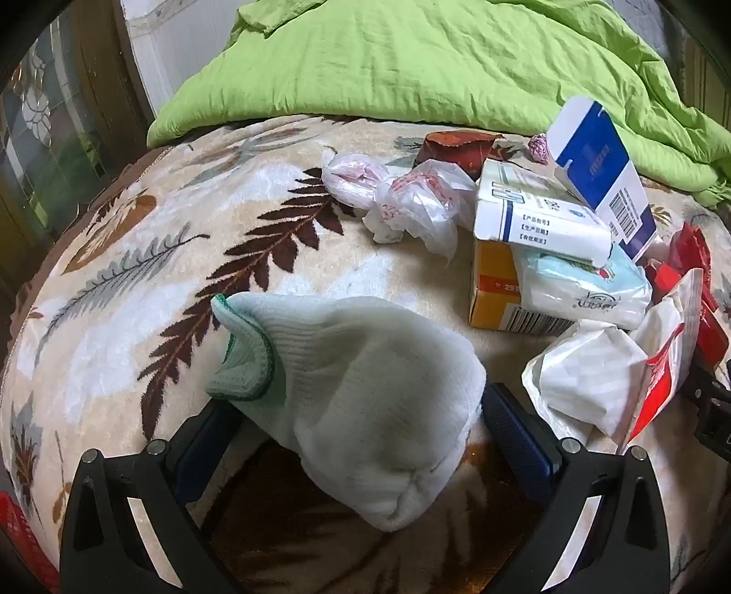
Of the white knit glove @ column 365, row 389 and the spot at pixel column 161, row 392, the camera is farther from the spot at pixel column 161, row 392.
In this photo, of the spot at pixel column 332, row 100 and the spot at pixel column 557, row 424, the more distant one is the spot at pixel column 332, row 100.
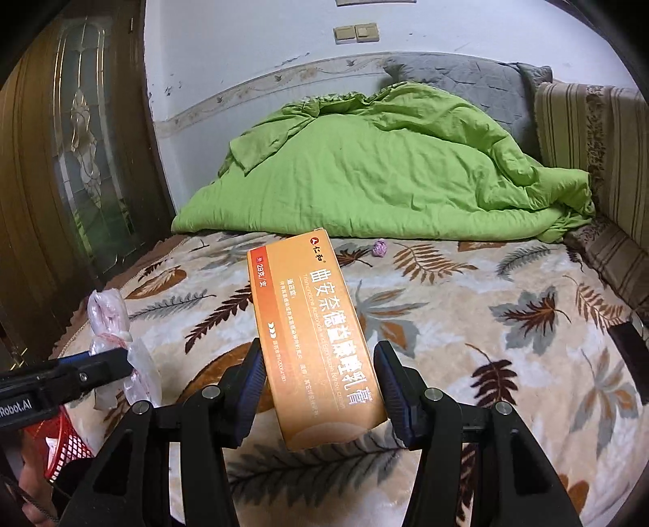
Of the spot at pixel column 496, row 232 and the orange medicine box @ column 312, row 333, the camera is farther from the spot at pixel column 496, row 232.
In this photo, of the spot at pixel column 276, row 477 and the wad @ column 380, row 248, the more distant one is the wad @ column 380, row 248.
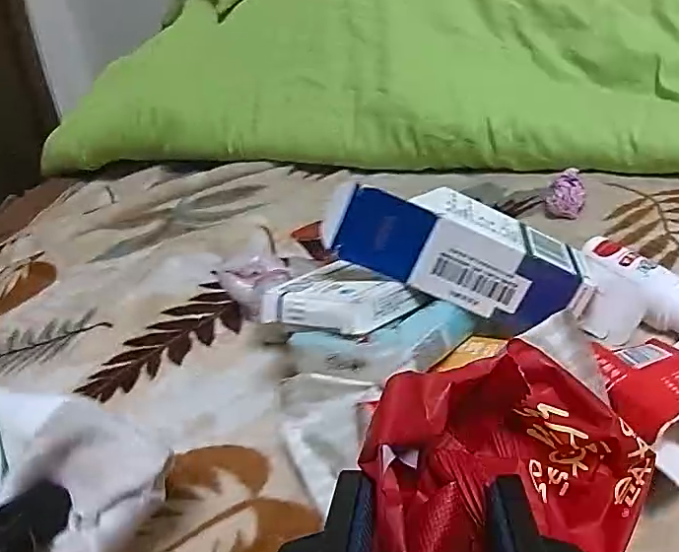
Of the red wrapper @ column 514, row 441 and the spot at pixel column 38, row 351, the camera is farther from the spot at pixel column 38, row 351.
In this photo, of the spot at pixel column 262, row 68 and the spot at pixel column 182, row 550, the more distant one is the spot at pixel column 262, row 68.
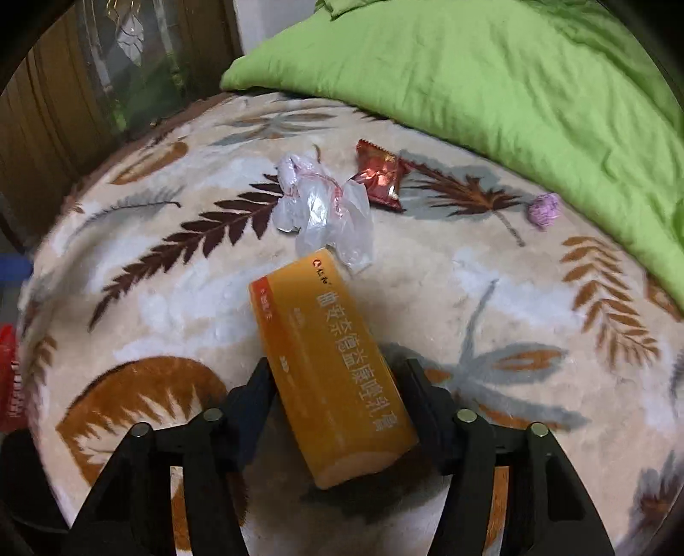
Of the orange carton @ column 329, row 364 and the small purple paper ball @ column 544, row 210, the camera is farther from the small purple paper ball.
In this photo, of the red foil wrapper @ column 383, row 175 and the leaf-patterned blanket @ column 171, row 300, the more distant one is the red foil wrapper.
